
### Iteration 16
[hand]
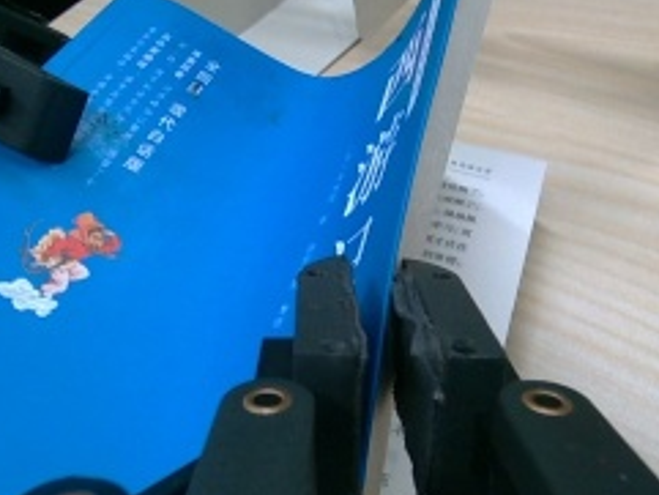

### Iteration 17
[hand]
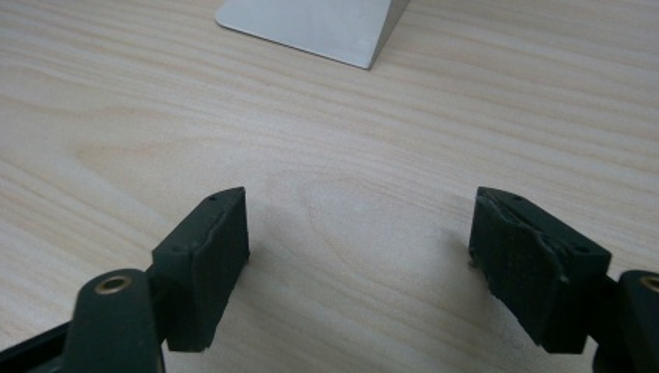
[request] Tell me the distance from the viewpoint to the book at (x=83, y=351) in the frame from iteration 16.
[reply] About 5.8 inches from the camera.
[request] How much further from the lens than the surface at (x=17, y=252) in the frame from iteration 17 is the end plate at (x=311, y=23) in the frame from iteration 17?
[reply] 2.2 inches.
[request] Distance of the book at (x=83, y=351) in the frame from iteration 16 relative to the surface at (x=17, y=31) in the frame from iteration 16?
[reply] Roughly 5.7 inches in a straight line.
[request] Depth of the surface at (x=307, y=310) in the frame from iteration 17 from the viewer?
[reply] Roughly 3.8 inches from the viewpoint.
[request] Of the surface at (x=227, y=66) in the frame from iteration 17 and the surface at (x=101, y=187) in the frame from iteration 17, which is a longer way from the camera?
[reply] My answer is the surface at (x=227, y=66) in the frame from iteration 17.
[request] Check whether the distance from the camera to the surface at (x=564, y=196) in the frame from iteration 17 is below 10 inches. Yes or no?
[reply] yes
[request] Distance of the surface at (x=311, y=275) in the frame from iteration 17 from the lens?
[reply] Looks like 4.0 inches.
